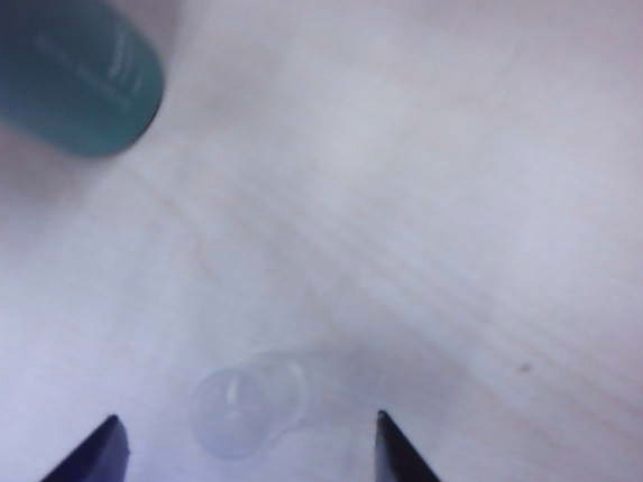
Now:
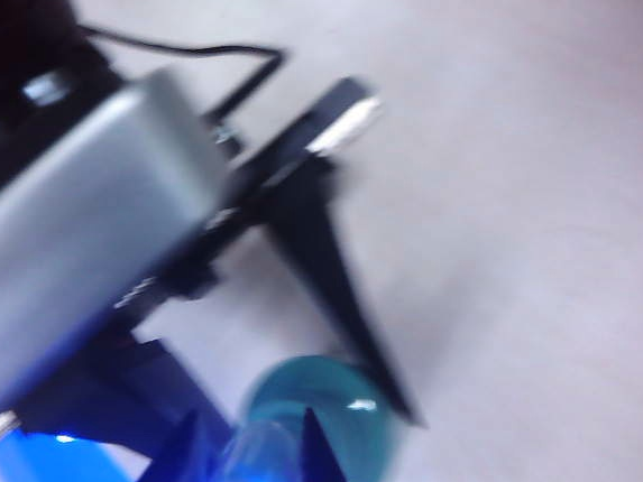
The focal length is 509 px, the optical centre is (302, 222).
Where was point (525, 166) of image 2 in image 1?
out of view
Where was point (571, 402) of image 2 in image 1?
[451, 158]
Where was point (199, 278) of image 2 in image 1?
moved
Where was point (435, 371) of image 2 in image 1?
[274, 175]
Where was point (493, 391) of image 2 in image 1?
[350, 177]
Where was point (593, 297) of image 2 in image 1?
[453, 17]
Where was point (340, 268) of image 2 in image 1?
moved
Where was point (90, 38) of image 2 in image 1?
moved
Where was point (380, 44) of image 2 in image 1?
out of view
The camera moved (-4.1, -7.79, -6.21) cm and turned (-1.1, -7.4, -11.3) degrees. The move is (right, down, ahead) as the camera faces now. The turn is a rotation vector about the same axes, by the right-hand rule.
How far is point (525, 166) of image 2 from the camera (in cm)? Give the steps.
Match in image 1: out of view, so can't triangulate
Estimated depth ~ 21.5 cm
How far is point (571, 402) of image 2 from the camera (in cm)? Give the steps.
Match in image 1: (451, 158)
Lens distortion: small
Corrected for the turn = (451, 158) rotated by (1.1, 7.4, 11.3) degrees = (537, 183)
Parallax in y = 183 - 402 = -219 px
Pixels from centre = 183 - 222 = -39 px
Depth = (focal length * move down - pixels from centre * move ahead) / parallax = (509 * (-7.79) - (-39) * (-6.21)) / (-219) = (-3965.11 - 242.19) / (-219) = -4207.3 / (-219) = 19.2 cm
